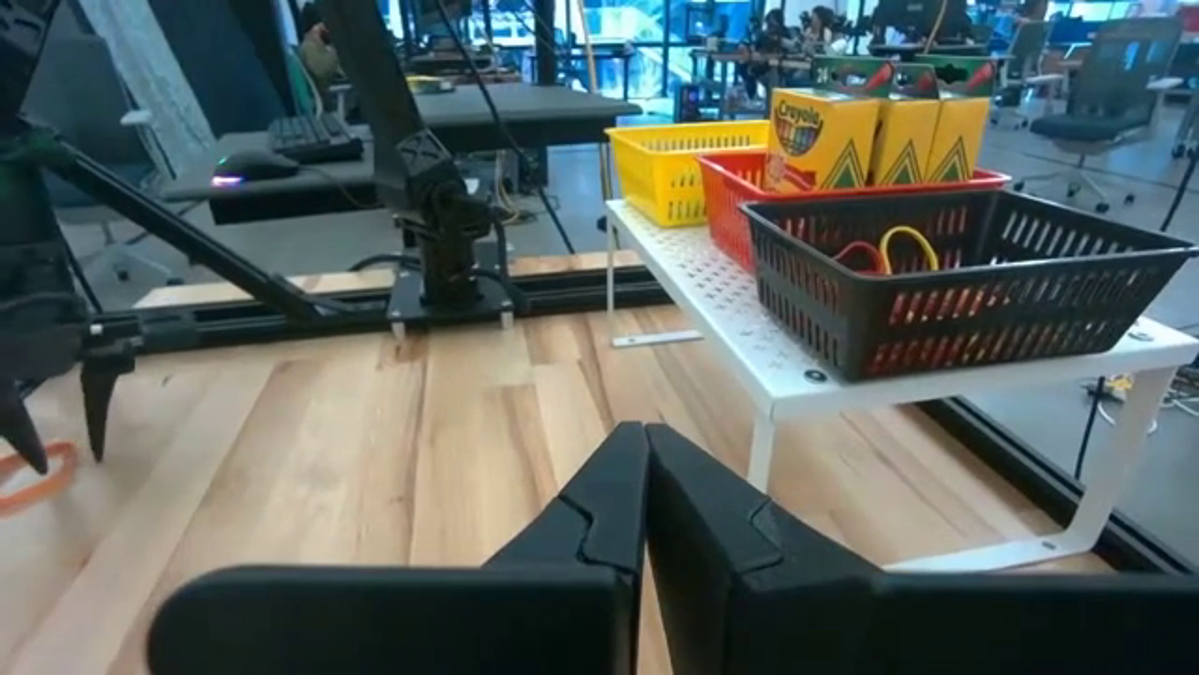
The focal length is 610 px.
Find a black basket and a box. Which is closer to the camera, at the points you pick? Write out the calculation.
Black basket: at (1051, 278), depth ≈ 22.8 cm
Box: at (963, 72), depth ≈ 33.0 cm
Comparison: 22.8 < 33.0
Closer to the camera: black basket
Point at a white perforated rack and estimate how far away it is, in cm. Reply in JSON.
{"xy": [793, 387], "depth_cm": 25.3}
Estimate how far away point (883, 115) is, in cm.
31.9
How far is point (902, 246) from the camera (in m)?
0.323
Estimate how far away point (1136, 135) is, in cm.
343.0
